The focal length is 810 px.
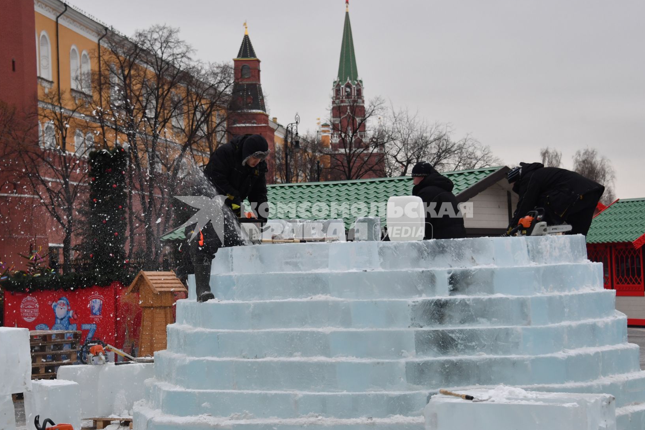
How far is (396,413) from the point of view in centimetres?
803

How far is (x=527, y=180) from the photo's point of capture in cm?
1054

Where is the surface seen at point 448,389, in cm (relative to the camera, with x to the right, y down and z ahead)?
(124, 172, 797)

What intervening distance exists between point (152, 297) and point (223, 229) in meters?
5.87

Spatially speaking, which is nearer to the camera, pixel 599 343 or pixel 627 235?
pixel 599 343

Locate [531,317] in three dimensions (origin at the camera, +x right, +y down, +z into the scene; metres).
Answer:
(2.15, 1.05, 8.34)

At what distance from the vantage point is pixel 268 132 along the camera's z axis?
232 feet

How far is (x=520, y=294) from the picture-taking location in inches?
332

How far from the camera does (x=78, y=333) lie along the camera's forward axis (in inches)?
570

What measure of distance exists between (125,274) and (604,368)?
10429 mm

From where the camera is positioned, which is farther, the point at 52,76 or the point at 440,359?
the point at 52,76

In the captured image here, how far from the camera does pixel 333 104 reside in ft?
169

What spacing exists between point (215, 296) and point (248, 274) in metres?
0.53

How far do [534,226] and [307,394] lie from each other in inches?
140

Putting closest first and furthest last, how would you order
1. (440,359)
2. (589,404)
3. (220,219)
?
(589,404), (440,359), (220,219)

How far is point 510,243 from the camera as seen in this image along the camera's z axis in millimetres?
8562

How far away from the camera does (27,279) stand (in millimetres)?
16376

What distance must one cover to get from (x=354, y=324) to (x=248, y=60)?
190ft

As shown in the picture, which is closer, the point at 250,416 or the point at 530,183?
the point at 250,416

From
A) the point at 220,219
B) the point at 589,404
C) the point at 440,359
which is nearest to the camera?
the point at 589,404

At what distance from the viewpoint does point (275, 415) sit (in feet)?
26.9

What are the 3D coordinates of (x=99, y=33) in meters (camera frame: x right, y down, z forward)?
(-13.89, -11.29, 50.58)

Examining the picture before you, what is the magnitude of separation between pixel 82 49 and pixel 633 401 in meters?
45.5
